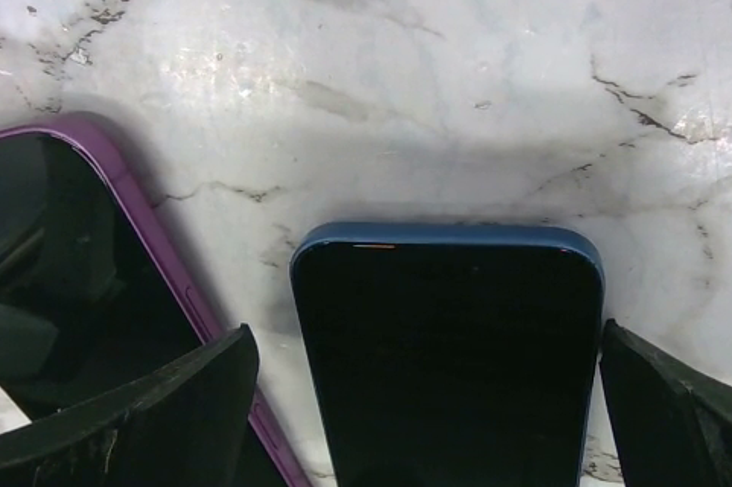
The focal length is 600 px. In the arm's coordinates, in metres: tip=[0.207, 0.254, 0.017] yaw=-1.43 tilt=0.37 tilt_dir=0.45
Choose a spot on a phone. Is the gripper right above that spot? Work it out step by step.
Phone: pixel (452, 337)
Spot straight below the gripper: (427, 344)
Gap right in the picture ~ 0.007 m
Gap up in the picture ~ 0.005 m
Picture right, in the arm's axes = (cos(yaw), sin(yaw)) = (cos(-1.43), sin(-1.43)) = (0.140, -0.990)
Picture up, in the arm's axes = (-sin(yaw), cos(yaw)) = (0.990, 0.140)
Move = gap right * picture right + gap up * picture up = 0.007 * (0.140, -0.990) + 0.005 * (0.990, 0.140) = (0.006, -0.006) m
Goal = tip + move = (0.207, 0.254) + (0.006, -0.006) = (0.213, 0.248) m
Distance to move = sqrt(0.006**2 + (-0.006)**2) = 0.008 m
Lined up (within 0.02 m)? 0.008 < 0.02, so yes
